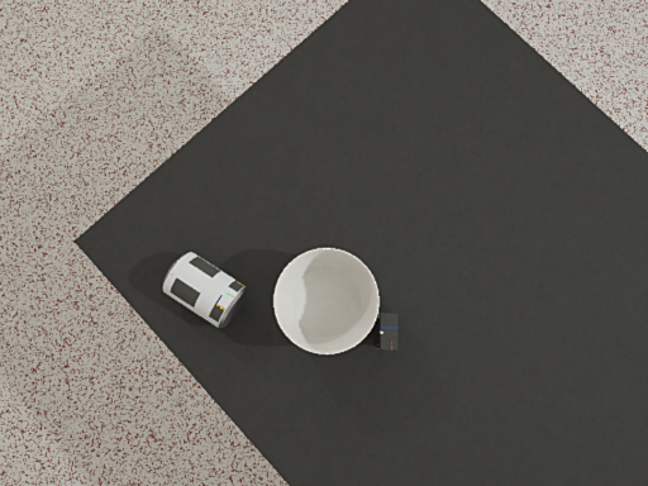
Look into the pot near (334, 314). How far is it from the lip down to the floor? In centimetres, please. 10.1 cm.
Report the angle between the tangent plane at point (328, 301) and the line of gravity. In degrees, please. 90 deg.
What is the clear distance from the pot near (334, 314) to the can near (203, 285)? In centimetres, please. 5.4 cm.
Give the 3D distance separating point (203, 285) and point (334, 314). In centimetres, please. 21.1 cm.
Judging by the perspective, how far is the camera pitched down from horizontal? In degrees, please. 82 deg.
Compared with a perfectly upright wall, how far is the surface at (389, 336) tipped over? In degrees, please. 90 deg.
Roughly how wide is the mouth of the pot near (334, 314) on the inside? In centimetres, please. 14.4 cm.
